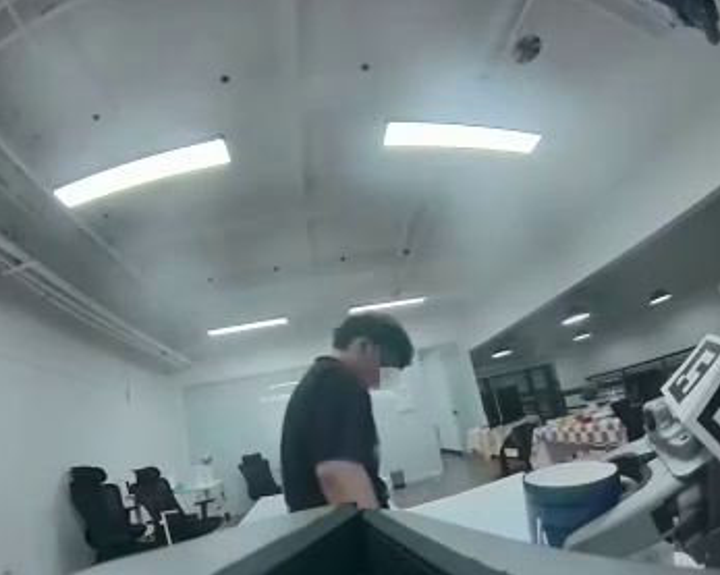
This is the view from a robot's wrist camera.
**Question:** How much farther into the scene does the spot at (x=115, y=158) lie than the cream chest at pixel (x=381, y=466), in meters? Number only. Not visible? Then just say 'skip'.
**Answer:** skip

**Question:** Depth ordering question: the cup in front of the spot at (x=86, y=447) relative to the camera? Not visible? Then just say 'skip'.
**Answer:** yep

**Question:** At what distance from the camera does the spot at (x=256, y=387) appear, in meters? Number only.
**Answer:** 5.2

